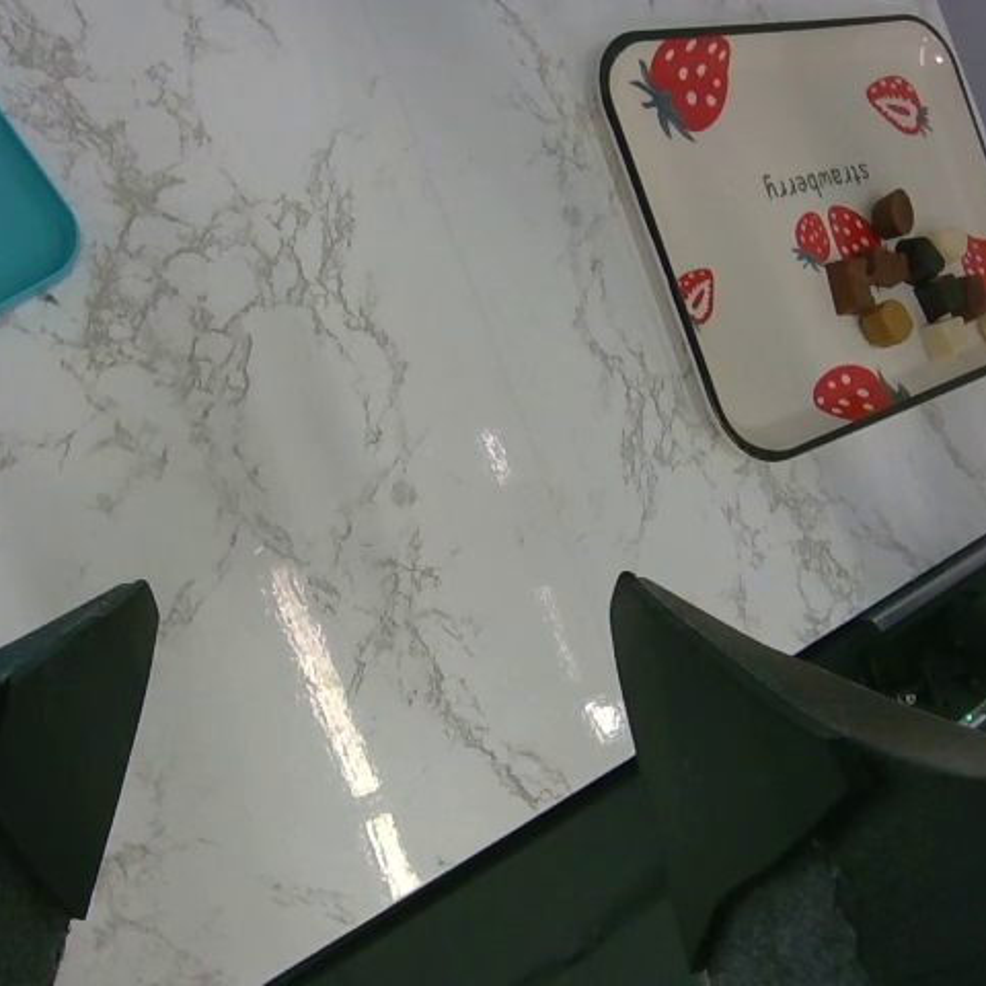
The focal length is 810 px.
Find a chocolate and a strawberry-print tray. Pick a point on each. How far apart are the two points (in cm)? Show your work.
Chocolate: pixel (849, 276), depth ≈ 51.4 cm
Strawberry-print tray: pixel (761, 134), depth ≈ 51.8 cm
Offset across the image ≈ 10.8 cm
Depth offset = 51.8 − 51.4 = 0.4 cm
Distance = √(offset across the image² + depth offset²) = √(10.8² + 0.4²) = 10.8 cm
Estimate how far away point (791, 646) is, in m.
0.47
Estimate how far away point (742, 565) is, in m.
0.46
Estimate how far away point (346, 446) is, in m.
0.38
